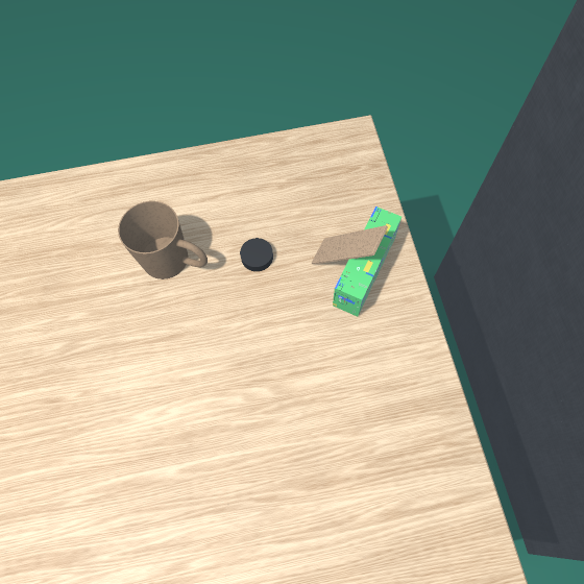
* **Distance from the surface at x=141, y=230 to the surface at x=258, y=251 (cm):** 16.5
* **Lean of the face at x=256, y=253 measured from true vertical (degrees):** 90
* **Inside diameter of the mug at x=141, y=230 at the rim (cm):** 7.5
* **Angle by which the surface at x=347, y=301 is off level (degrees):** 90
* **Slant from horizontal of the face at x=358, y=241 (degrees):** 50
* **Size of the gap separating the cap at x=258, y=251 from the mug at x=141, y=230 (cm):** 5.0
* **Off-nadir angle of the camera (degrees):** 23
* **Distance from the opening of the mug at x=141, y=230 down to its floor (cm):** 8.5
